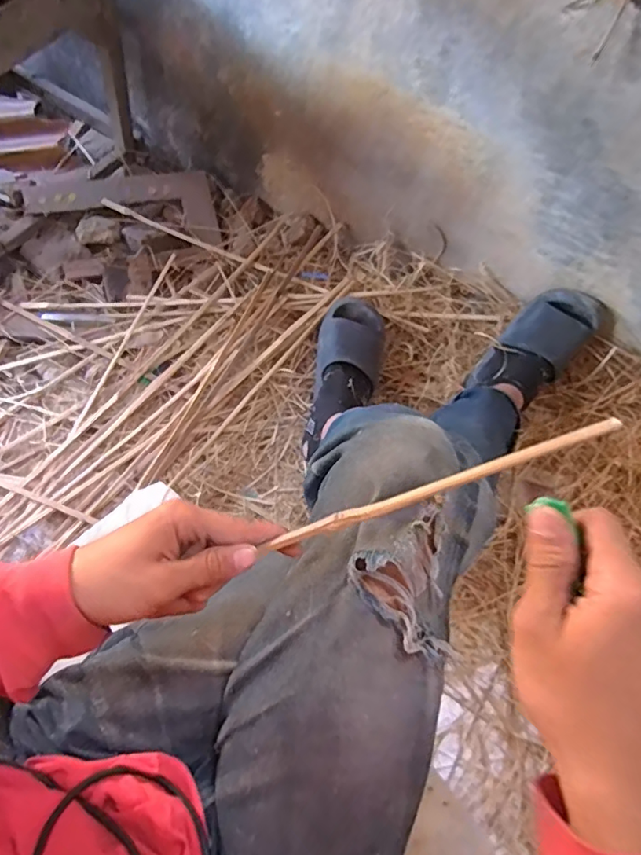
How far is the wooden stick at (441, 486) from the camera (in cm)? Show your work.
Opposite edges: (258, 550), (622, 421)
Actual span ≈ 24.3 cm
Apparent span = √((622 − 258)² + (550 − 421)²) = 386 px
Focal length ≈ 530 px
Depth = focal length × actual span / apparent span = 530 × 24.3 / 386 = 33.4 cm
